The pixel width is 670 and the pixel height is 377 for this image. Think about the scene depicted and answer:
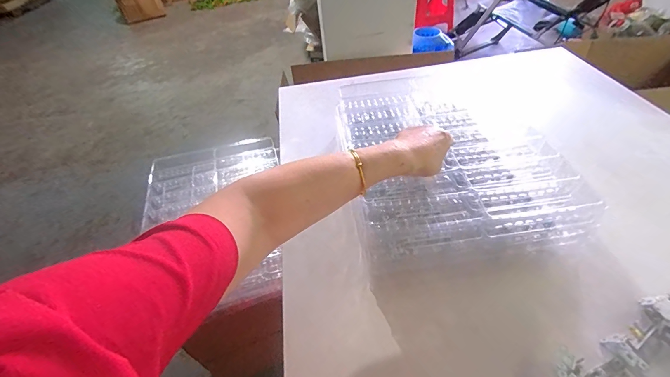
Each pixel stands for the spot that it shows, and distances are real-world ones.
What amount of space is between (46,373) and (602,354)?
56.5 centimetres

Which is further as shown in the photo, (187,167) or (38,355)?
(187,167)

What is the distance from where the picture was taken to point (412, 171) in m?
0.448

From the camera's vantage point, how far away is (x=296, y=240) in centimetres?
58.1

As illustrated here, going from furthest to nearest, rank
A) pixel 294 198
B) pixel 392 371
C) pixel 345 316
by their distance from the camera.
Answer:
pixel 345 316, pixel 392 371, pixel 294 198

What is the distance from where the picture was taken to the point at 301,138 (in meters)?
0.842

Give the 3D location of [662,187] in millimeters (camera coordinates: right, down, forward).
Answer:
(627, -3, 619)

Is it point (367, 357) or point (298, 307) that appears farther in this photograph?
point (298, 307)

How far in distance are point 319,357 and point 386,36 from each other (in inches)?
81.28

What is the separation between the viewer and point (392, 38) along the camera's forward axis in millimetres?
2087

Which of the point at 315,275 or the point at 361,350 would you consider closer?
the point at 361,350

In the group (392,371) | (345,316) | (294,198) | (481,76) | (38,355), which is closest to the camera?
(38,355)

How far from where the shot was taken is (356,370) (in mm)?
436

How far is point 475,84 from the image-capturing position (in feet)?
2.576

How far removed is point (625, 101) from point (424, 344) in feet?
2.767

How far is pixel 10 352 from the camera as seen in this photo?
0.155 meters

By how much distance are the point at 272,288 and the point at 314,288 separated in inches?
9.35

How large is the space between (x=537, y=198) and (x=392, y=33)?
1.857 metres

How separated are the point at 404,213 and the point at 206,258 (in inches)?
12.85

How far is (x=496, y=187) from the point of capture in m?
0.531

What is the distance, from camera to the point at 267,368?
730 millimetres

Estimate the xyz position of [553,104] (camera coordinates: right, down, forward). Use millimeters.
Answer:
(534, -206, 792)

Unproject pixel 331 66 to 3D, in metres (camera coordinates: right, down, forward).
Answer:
(-0.022, -0.780, 2.066)
